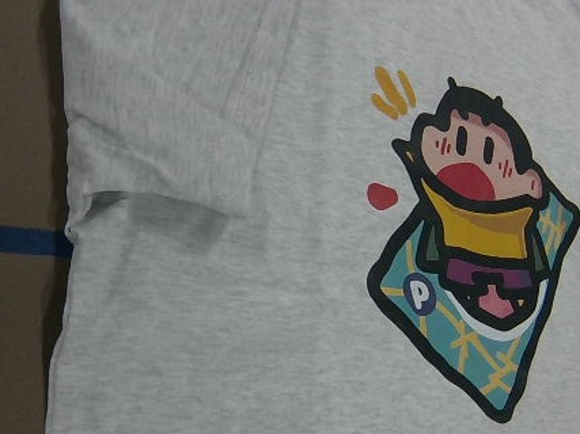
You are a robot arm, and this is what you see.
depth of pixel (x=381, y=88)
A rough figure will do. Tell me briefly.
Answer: 37 cm from the camera.
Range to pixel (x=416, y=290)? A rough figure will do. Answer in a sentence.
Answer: Pixel (x=416, y=290) sits about 36 cm away.
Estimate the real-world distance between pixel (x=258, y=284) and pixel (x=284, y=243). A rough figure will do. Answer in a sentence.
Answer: They're about 3 cm apart.
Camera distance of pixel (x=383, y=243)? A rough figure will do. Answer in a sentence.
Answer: The camera is 35 cm from pixel (x=383, y=243).
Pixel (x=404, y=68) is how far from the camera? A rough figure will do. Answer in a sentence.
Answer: That's 39 cm.
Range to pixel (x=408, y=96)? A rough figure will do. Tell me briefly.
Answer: Looks like 39 cm.
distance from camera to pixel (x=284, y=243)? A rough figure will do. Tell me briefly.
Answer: Roughly 31 cm.
